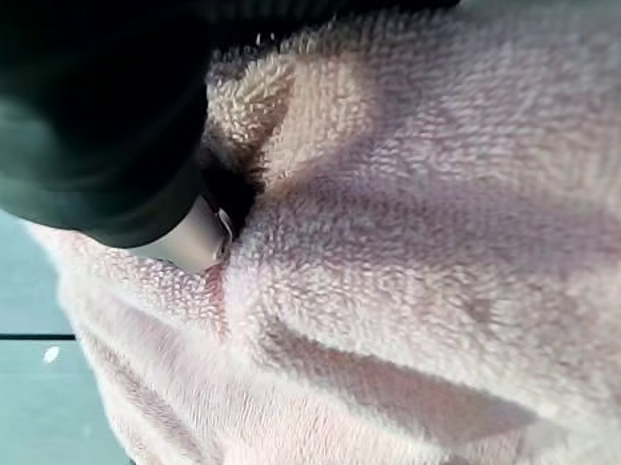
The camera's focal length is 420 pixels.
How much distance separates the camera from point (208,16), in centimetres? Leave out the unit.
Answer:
6.9
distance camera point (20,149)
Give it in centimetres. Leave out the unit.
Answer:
5.5
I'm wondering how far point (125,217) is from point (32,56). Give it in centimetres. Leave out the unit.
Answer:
5.2
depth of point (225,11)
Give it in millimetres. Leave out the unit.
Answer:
110
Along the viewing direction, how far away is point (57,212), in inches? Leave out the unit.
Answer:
3.2
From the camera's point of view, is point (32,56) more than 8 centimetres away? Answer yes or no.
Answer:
No
